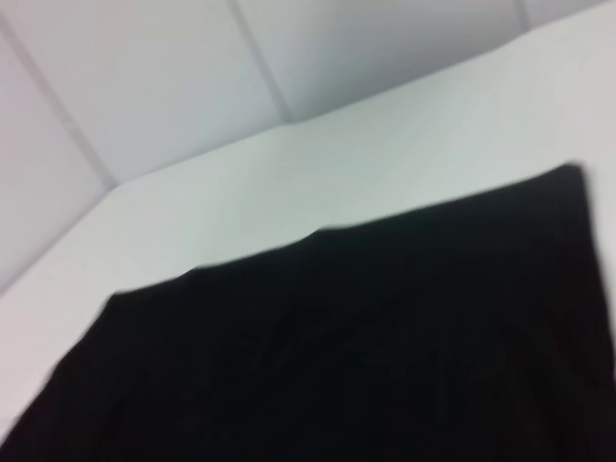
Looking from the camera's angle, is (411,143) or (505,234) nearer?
(505,234)

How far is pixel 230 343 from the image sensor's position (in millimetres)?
499

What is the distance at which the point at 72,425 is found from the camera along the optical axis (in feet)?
1.645

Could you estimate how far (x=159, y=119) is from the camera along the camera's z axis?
1.039 metres

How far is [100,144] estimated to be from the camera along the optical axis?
1.101 metres

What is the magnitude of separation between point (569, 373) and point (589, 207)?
167mm

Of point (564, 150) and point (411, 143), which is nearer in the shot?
point (564, 150)

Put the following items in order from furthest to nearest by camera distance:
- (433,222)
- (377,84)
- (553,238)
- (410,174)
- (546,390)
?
1. (377,84)
2. (410,174)
3. (433,222)
4. (553,238)
5. (546,390)

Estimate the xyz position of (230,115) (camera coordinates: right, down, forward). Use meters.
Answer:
(-0.142, -0.203, 1.005)

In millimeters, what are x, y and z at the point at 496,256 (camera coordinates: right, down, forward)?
(136, 17, 434)

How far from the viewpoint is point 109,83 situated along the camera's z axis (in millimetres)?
1022

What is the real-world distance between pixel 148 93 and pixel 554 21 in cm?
65.3

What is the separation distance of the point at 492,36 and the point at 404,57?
129 mm

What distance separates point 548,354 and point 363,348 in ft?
0.417

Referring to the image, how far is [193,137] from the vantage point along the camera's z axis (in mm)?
1044

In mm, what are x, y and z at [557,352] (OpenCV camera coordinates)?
(138, 67, 332)

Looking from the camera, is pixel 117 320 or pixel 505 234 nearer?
pixel 505 234

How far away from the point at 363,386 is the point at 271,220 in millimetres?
329

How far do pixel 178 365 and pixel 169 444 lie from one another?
0.093 metres

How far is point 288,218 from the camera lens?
0.666 metres

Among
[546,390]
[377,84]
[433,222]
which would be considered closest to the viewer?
[546,390]

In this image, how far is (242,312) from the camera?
0.534 metres

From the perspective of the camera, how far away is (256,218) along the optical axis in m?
0.710
